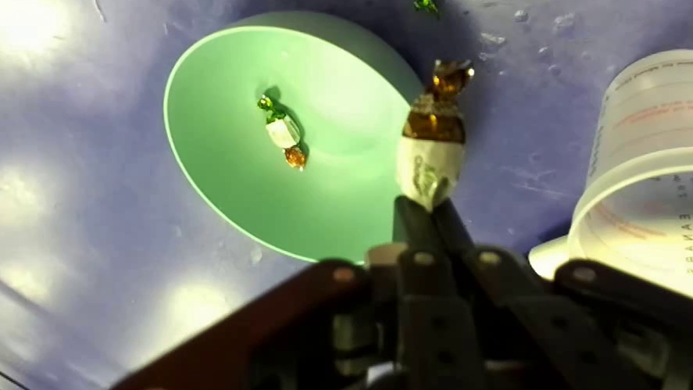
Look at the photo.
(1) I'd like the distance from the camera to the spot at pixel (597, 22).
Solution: Around 293 mm.
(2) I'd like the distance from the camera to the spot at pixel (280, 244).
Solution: Around 385 mm.
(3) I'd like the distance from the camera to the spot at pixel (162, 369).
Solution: Around 92 mm.
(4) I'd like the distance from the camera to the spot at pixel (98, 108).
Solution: Around 462 mm.
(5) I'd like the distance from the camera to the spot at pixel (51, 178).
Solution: Around 551 mm.
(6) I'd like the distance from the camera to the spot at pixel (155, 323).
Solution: Around 671 mm.
